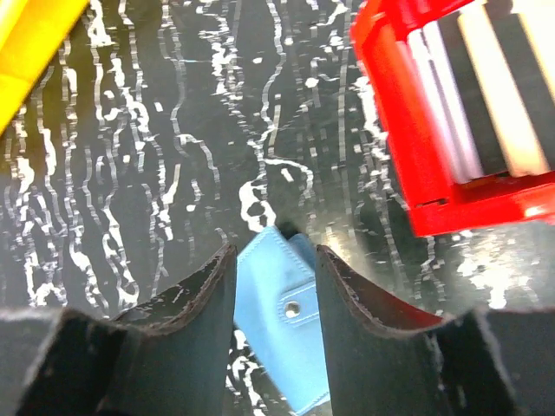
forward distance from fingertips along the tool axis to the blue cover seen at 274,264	36 millimeters
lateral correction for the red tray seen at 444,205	right
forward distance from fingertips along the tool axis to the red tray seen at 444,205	18 millimeters
